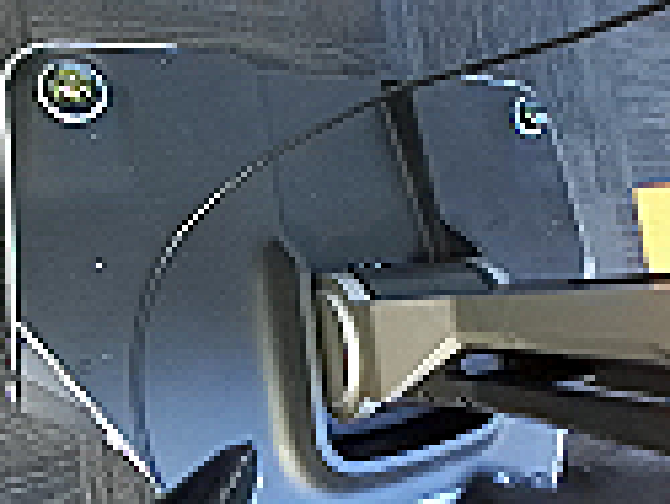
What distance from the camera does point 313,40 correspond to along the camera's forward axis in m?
0.832

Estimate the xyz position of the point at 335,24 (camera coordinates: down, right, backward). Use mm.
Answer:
(-400, 0, -855)

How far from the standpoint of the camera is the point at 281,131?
1.724ft

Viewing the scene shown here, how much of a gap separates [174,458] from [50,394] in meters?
0.108

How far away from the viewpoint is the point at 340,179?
0.536 m

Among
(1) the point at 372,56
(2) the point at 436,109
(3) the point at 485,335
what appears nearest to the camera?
(3) the point at 485,335

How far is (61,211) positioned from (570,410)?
379 mm

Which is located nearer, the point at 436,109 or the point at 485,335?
the point at 485,335

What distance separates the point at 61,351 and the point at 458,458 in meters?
0.367

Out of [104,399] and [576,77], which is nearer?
[104,399]

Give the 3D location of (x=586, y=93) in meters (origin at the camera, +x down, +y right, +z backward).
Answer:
(-0.359, 0.572, -1.122)

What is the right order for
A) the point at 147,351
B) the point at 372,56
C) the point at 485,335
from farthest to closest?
the point at 372,56 → the point at 147,351 → the point at 485,335

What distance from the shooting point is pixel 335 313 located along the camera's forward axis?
1.260 feet

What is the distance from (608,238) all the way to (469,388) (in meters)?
0.961

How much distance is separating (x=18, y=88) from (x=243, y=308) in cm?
25.7

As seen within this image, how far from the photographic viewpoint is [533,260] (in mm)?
590

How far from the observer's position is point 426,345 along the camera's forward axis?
1.014ft

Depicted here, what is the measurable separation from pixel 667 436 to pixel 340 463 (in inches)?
9.87

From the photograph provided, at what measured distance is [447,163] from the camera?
0.570 m

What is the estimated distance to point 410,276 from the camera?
0.412 metres

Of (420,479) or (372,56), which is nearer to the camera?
(420,479)

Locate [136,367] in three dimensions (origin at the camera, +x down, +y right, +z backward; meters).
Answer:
(0.091, -0.156, -0.369)

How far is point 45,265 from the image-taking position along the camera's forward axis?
359mm
